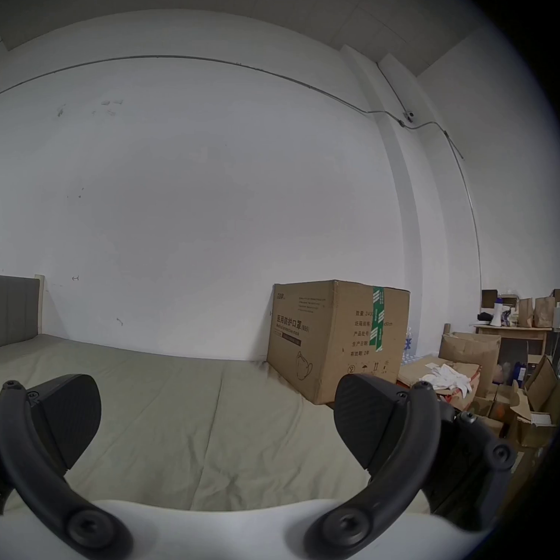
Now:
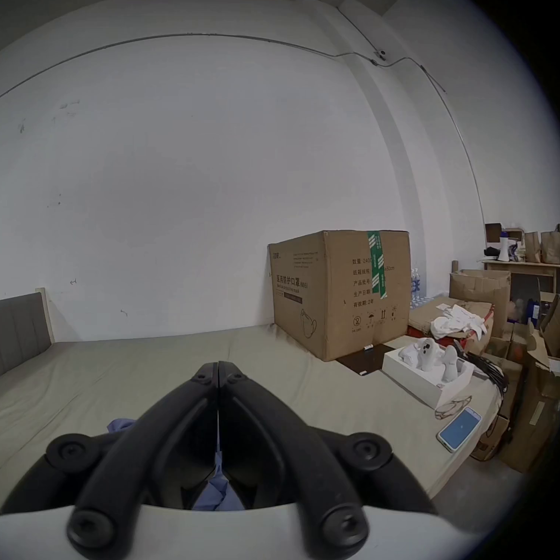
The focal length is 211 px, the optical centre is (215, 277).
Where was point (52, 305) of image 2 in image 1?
[48, 295]
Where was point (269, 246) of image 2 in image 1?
[275, 286]
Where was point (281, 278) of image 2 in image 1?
[282, 318]
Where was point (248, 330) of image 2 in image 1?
[239, 364]
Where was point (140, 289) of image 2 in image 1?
[141, 302]
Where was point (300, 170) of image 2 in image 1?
[316, 218]
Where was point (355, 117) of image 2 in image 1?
[375, 175]
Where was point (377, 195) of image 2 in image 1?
[384, 253]
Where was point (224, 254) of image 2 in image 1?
[231, 286]
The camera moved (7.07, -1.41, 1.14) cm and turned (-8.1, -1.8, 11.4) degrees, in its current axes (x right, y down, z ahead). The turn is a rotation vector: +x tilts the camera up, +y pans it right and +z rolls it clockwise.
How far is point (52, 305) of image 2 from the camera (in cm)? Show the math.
Match in image 1: (48, 295)
Lens distortion: too large to triangulate
Depth by eye ≈ 115.5 cm
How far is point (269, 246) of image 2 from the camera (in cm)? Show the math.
Match in image 1: (275, 286)
Lens distortion: small
With the camera's turn undone = (275, 286) rotated by (8.1, 1.8, -11.4) degrees = (280, 243)
Parallax in x = 280 - 269 = 11 px
Pixels from centre = 280 - 215 = 65 px
Depth = (focal length × move right - pixels from centre × move ahead) / parallax = (211 × 7.07 - 65 × 1.14) / 11 = (1491.77 - 74.1) / 11 = 1417.67 / 11 = 128.9 cm
